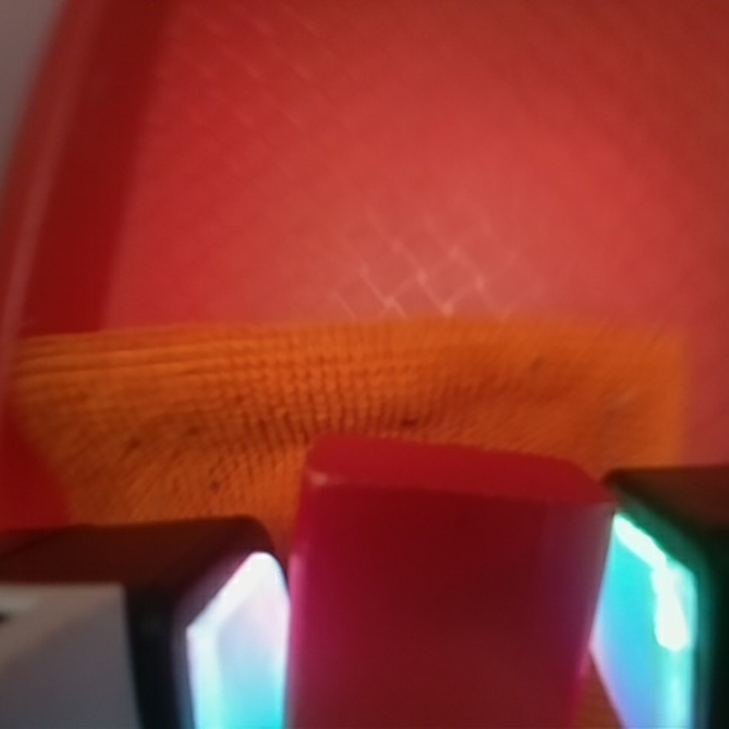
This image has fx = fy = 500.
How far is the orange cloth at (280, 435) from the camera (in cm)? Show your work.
True size ~ 12.3 cm
Edge pixels: (32, 445), (683, 419)
Apparent size = sqrt((683 - 32)**2 + (445 - 419)**2) = 652 px
Distance from the camera = focal length * true size / apparent size = 500 * 12.3 / 652 = 9.4 cm
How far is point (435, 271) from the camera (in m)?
0.098
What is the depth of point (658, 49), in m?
0.103
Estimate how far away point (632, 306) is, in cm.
9.7
